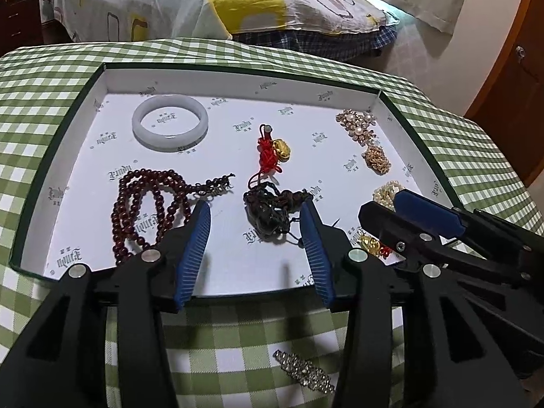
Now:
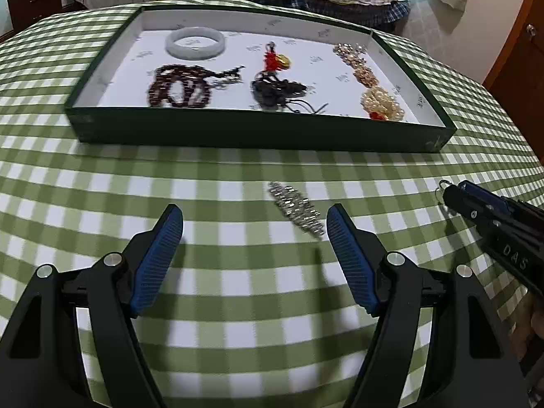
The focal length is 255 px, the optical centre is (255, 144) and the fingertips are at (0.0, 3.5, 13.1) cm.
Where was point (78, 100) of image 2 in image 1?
[24, 243]
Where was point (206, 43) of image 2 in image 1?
[184, 123]
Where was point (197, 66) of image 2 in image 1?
[172, 170]
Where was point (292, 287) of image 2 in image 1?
out of view
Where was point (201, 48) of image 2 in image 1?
[178, 135]
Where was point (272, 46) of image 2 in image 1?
[267, 130]
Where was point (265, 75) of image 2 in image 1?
[261, 183]
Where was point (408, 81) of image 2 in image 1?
[421, 159]
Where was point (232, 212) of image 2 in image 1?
[234, 383]
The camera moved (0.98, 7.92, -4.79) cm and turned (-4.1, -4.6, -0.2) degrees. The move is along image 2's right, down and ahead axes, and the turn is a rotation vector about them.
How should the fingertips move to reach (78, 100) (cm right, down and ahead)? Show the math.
Match in image 1: (24, 243)
Lens distortion: too large to triangulate
Depth by eye ≈ 15.2 cm
Right of the camera ≈ -13.0 cm
Down from the camera ≈ -3.3 cm
Offset = (right, down, depth) − fingertips = (-13.0, -3.3, 15.2) − (0.0, 3.5, 13.1) = (-13.0, -6.8, 2.1) cm
Would closing now pinch that exact spot? no
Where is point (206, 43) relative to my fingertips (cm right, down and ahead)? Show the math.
Match in image 1: (184, 123)
Lens distortion: too large to triangulate
Depth by eye ≈ 28.0 cm
Right of the camera ≈ -5.7 cm
Down from the camera ≈ -12.0 cm
Offset = (right, down, depth) − fingertips = (-5.7, -12.0, 28.0) − (0.0, 3.5, 13.1) = (-5.7, -15.5, 14.9) cm
Would closing now pinch that exact spot? no
